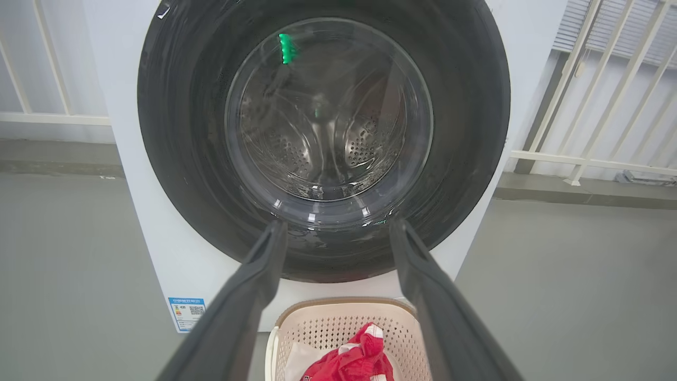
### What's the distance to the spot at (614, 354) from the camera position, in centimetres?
Around 70.9 cm.

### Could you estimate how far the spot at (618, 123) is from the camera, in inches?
Its depth is about 48.3 in.

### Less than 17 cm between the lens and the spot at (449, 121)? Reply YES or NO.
NO

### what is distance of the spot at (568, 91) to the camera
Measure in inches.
Somewhere near 48.4 in.

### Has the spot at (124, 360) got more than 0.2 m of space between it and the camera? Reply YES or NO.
YES

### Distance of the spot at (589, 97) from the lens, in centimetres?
I'd say 117.2 cm.

